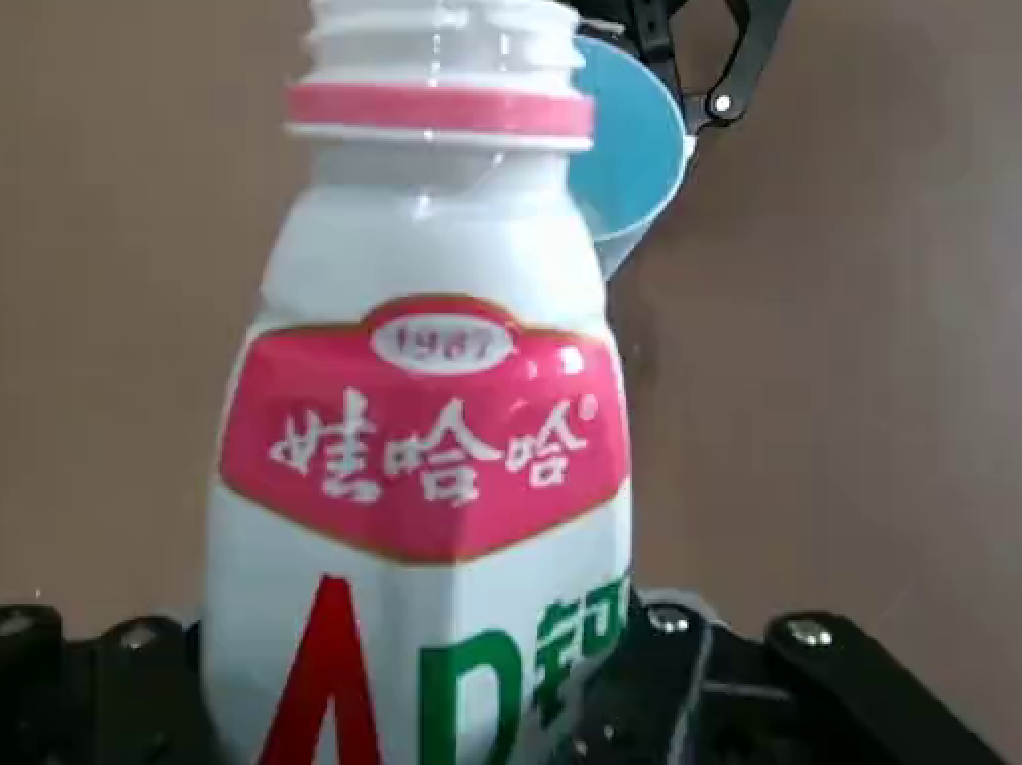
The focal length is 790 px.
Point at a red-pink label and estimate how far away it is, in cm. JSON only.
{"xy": [435, 430], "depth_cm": 8.4}
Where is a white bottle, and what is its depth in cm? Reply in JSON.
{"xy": [417, 582], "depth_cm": 8.4}
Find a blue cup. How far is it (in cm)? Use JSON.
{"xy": [623, 180], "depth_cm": 25.2}
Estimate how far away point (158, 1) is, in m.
0.35
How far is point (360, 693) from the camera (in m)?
0.09
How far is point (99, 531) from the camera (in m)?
0.26
